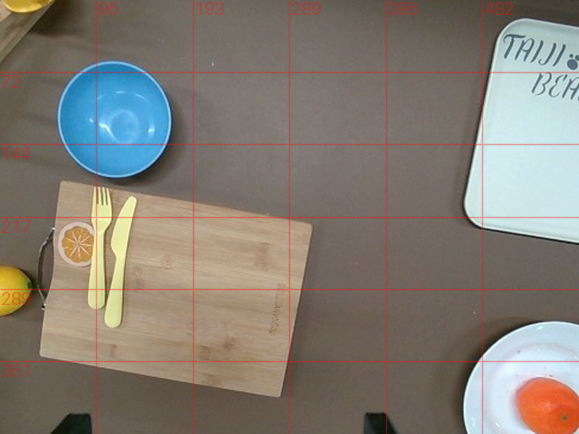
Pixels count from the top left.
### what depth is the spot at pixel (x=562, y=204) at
The depth of the spot at pixel (x=562, y=204) is 24.8 inches.

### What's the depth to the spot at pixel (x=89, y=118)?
The spot at pixel (x=89, y=118) sits 22.3 inches from the camera.

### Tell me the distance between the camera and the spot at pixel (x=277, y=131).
Relative to the camera, the spot at pixel (x=277, y=131) sits at a depth of 24.0 inches.

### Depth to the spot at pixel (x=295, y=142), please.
The camera sees the spot at pixel (x=295, y=142) at a depth of 24.0 inches.

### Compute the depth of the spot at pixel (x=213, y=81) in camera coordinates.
The z-distance from the camera to the spot at pixel (x=213, y=81) is 23.7 inches.

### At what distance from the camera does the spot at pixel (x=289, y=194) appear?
From where the picture was taken, the spot at pixel (x=289, y=194) is about 24.1 inches away.

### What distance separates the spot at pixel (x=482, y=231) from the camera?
The camera sees the spot at pixel (x=482, y=231) at a depth of 24.8 inches.

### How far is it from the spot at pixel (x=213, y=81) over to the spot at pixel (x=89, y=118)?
The distance from the spot at pixel (x=213, y=81) to the spot at pixel (x=89, y=118) is 6.4 inches.

